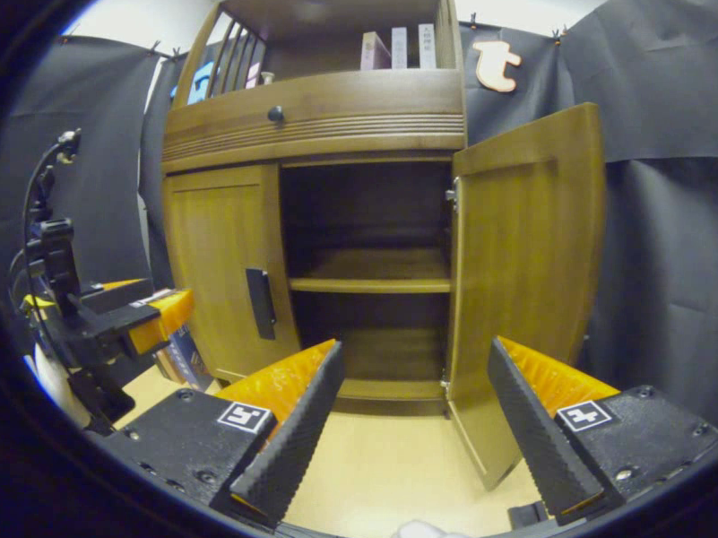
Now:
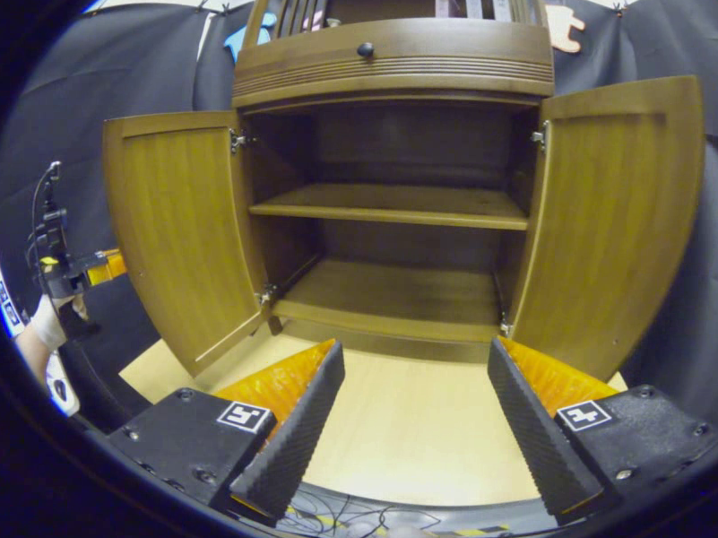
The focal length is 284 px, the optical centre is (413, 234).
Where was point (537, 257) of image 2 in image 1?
[460, 316]
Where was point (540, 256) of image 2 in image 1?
[462, 315]
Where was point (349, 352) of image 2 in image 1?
hidden
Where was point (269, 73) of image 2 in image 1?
[192, 139]
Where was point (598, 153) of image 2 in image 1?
[501, 211]
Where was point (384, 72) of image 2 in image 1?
[295, 137]
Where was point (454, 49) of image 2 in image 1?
[364, 107]
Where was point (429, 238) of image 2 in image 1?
[369, 296]
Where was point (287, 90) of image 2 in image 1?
[209, 157]
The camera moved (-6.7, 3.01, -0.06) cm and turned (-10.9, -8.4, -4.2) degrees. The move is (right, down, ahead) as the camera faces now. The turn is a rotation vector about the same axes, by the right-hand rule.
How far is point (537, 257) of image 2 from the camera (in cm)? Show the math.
Same point in image 1: (460, 316)
Lens distortion: too large to triangulate
Estimated depth ≈ 41.1 cm
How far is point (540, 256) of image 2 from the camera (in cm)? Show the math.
Same point in image 1: (462, 315)
Lens distortion: too large to triangulate
Estimated depth ≈ 40.4 cm
